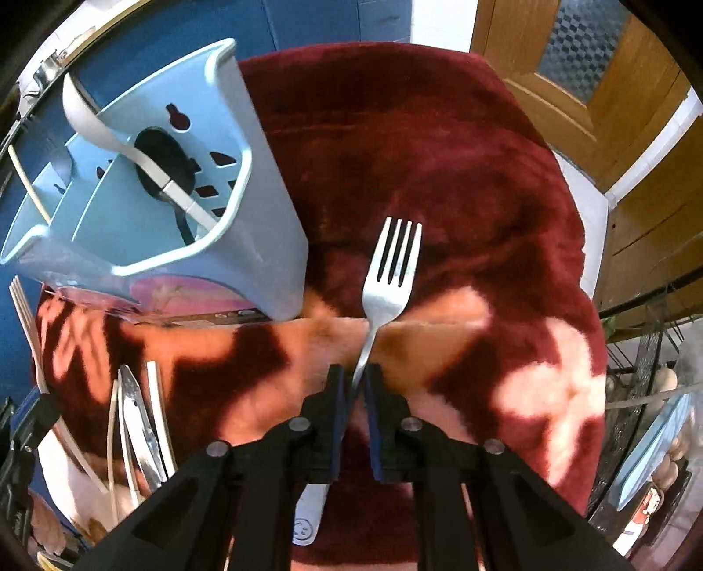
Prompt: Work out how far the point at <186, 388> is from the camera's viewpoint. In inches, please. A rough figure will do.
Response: 5 inches

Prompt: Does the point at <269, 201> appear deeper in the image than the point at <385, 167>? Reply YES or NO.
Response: NO

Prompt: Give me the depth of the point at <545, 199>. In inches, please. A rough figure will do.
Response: 5 inches

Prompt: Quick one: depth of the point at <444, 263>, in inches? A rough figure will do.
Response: 6 inches

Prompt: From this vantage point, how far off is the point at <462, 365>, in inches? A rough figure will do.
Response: 4 inches

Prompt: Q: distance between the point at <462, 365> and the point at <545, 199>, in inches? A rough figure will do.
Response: 5 inches

